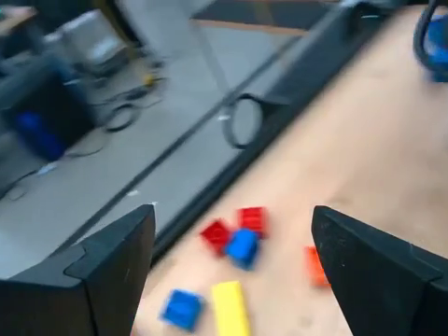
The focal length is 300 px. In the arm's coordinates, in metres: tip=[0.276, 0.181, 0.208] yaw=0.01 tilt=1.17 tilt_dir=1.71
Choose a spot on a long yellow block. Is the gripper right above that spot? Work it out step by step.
Long yellow block: at (230, 316)
Spot straight below the gripper: below the picture
Error right in the picture: about -0.050 m
Error up in the picture: about 0.042 m
Picture right, in the arm's axes = (cos(yaw), sin(yaw)) = (cos(0.01), sin(0.01)) = (1.000, 0.010)
Picture up, in the arm's axes = (-sin(yaw), cos(yaw)) = (-0.010, 1.000)
Move = error right * picture right + error up * picture up = -0.050 * (1.000, 0.010) + 0.042 * (-0.010, 1.000) = (-0.050, 0.042) m
Goal = tip + move = (0.276, 0.181) + (-0.050, 0.042) = (0.226, 0.223) m
Length of the move = sqrt((-0.050)^2 + 0.042^2) = 0.065 m
Lined up (within 0.02 m)? 0.065 >= 0.02, so no
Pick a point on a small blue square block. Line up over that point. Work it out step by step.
Small blue square block: at (180, 314)
Spot straight below the gripper: below the picture
Error right in the picture: about -0.098 m
Error up in the picture: about 0.049 m
Picture right, in the arm's axes = (cos(yaw), sin(yaw)) = (cos(0.01), sin(0.01)) = (1.000, 0.010)
Picture up, in the arm's axes = (-sin(yaw), cos(yaw)) = (-0.010, 1.000)
Move = error right * picture right + error up * picture up = -0.098 * (1.000, 0.010) + 0.049 * (-0.010, 1.000) = (-0.098, 0.048) m
Goal = tip + move = (0.276, 0.181) + (-0.098, 0.048) = (0.178, 0.229) m
Length of the move = sqrt((-0.098)^2 + 0.048^2) = 0.109 m
Lined up before moving (within 0.02 m)? 0.109 >= 0.02, so no
